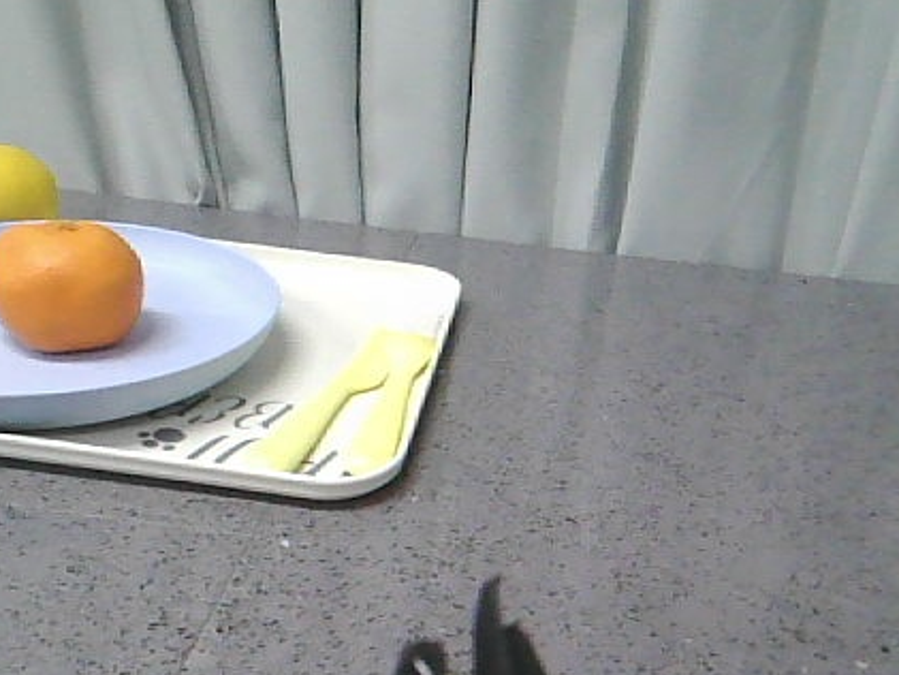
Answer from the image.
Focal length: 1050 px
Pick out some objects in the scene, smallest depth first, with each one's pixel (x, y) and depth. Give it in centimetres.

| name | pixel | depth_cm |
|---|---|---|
| yellow plastic utensil | [376, 443] | 46.2 |
| yellow plastic utensil | [300, 432] | 46.9 |

